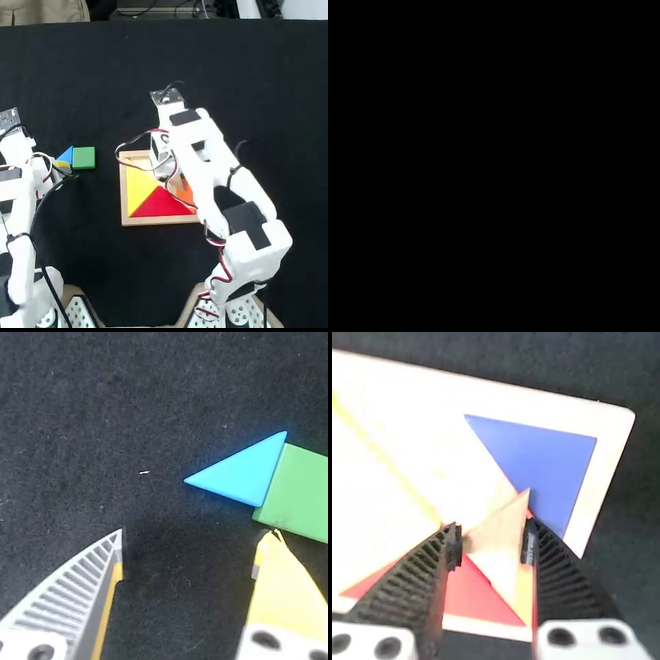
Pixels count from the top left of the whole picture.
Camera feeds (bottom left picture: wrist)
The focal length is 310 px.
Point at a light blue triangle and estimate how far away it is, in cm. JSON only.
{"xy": [242, 472], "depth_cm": 12.8}
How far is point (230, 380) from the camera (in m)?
0.134
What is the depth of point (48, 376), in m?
0.129
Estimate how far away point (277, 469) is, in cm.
12.8
